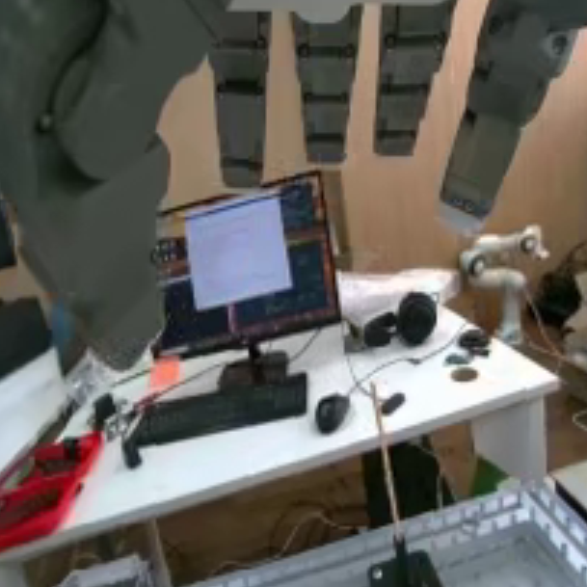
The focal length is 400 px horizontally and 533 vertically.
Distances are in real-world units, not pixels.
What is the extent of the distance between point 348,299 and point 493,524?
2.386 ft

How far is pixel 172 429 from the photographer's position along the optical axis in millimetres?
937

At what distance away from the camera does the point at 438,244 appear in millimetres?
2617

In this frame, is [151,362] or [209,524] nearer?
[151,362]

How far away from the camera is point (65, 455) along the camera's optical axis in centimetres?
93.9

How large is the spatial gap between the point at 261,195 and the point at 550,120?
2501mm

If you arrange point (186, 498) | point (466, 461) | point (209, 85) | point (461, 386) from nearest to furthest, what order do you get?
1. point (186, 498)
2. point (461, 386)
3. point (466, 461)
4. point (209, 85)

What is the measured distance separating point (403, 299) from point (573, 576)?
2.472 ft

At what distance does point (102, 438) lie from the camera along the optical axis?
1006 mm

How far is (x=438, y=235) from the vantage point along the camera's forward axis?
2610mm

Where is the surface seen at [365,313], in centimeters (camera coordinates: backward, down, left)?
(-117.1, 4.5, -21.4)

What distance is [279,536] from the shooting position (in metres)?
1.74

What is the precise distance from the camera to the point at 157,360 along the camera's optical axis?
44.13 inches

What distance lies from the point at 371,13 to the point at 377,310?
6.054 feet

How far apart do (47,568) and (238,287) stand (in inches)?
57.90

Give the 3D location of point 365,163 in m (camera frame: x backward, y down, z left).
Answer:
(-2.503, -0.622, -0.459)

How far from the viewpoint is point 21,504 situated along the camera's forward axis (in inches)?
31.79

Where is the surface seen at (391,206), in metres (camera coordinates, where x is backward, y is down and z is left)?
(-2.550, -0.423, -0.636)

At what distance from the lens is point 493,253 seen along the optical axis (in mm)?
2500

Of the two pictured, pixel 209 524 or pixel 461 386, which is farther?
pixel 209 524

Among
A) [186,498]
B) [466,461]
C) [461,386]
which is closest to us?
[186,498]

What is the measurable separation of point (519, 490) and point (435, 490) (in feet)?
2.37

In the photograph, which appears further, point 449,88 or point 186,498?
point 449,88
